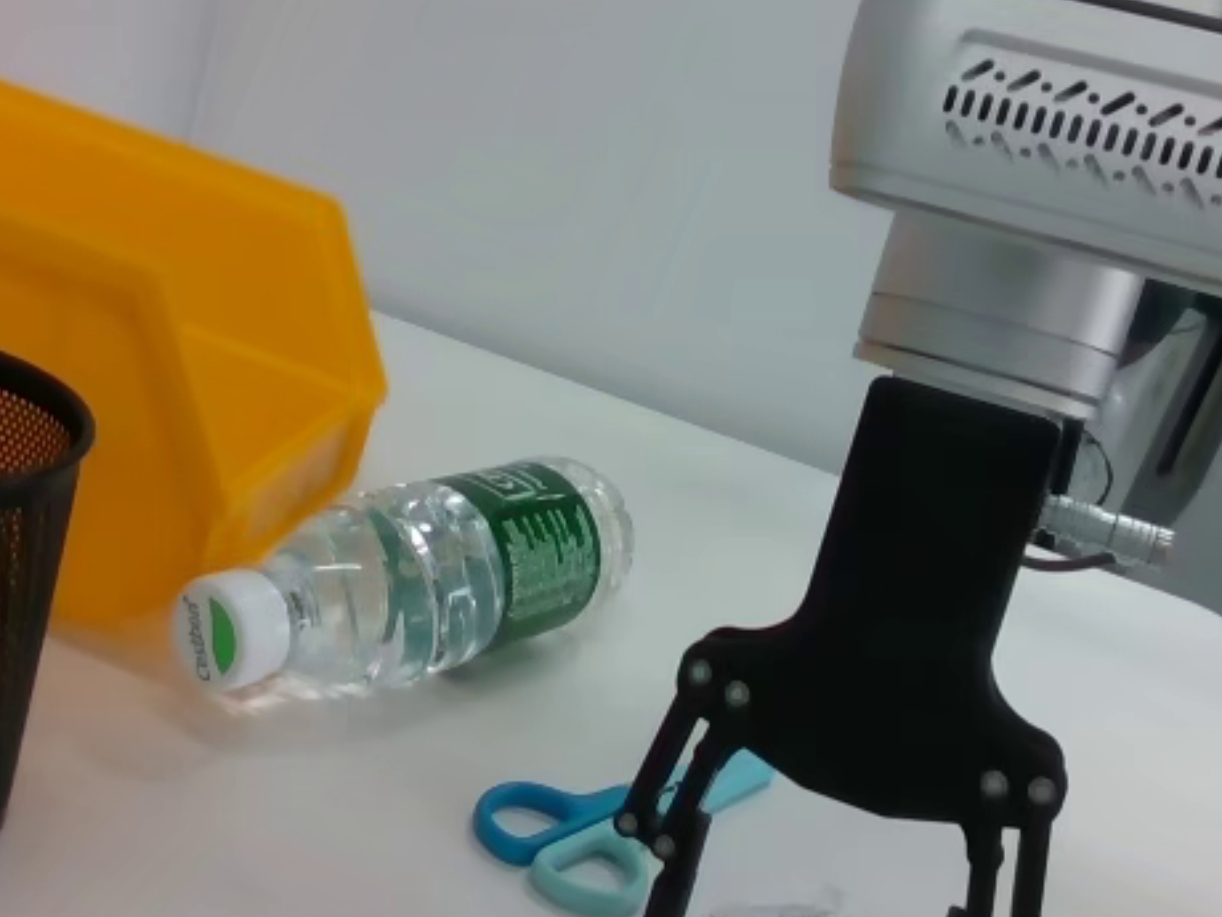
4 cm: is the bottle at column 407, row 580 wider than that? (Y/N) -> Y
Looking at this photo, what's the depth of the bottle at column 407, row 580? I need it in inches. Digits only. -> 18.7
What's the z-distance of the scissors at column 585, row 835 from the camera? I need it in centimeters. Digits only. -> 44.7
